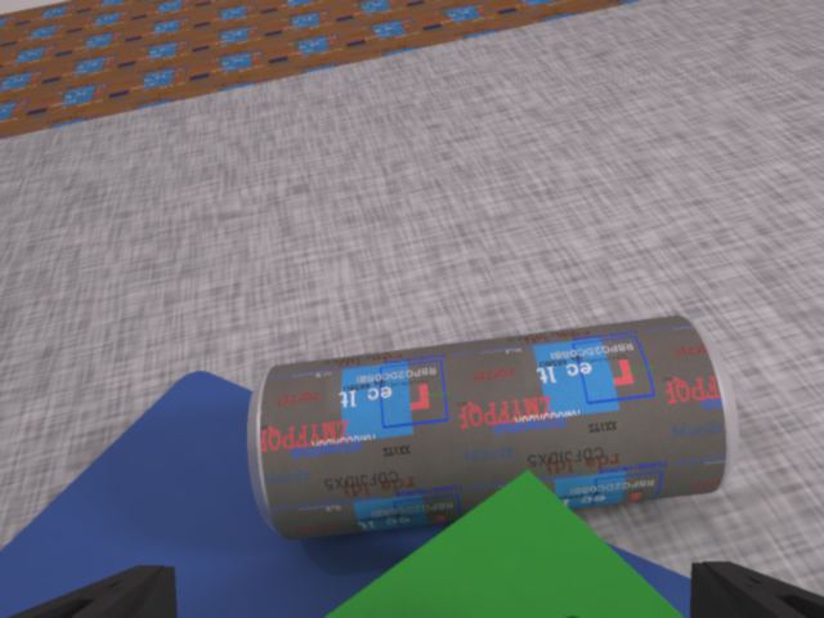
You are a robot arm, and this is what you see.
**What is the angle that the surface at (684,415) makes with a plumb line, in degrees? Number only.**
46

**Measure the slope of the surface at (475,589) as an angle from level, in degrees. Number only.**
0

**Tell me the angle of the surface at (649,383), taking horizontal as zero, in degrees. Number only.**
23

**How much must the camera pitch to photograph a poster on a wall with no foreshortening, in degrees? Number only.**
42

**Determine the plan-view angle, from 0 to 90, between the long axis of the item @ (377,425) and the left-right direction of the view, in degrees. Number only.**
3

